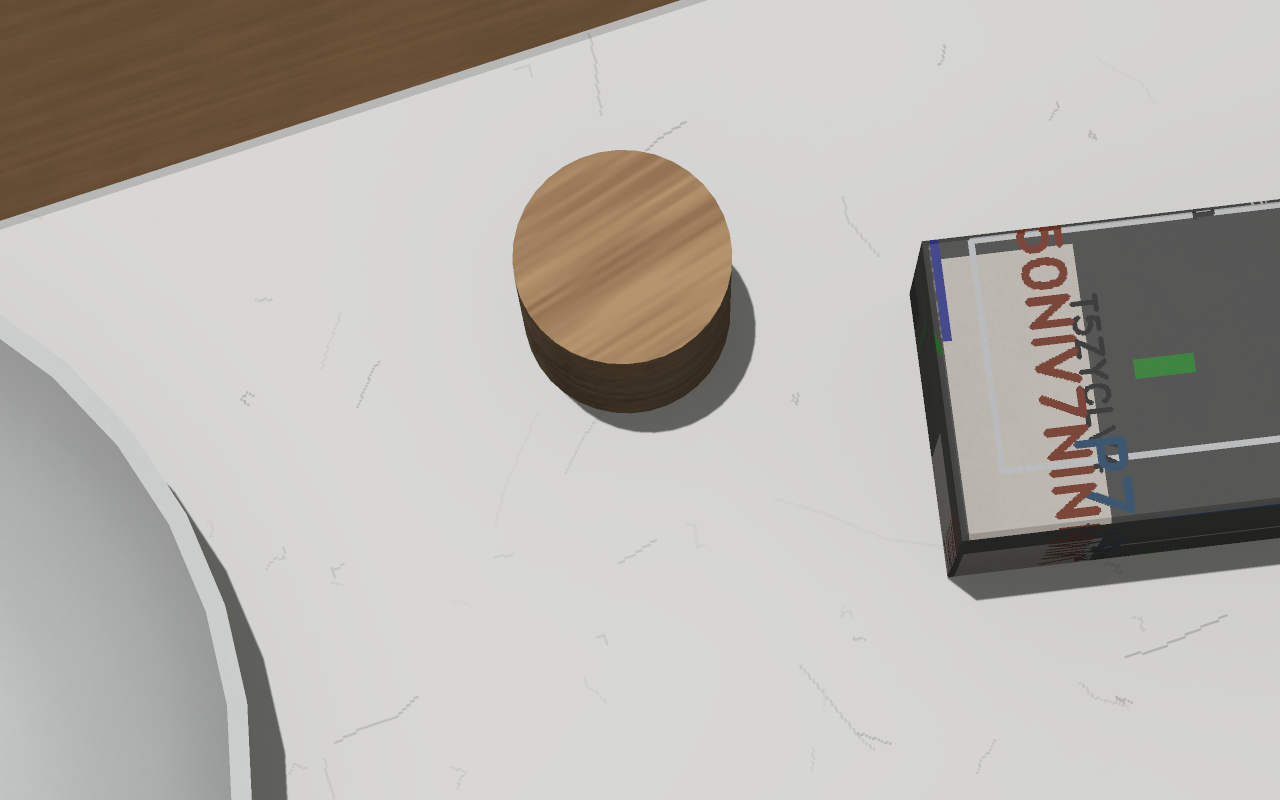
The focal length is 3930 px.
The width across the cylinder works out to 32 mm.
